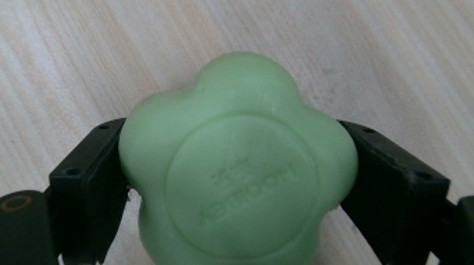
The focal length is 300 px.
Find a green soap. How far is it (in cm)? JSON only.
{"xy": [239, 160], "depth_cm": 6.4}
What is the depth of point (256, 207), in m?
0.07
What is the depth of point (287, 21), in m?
0.12
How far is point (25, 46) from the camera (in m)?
0.11
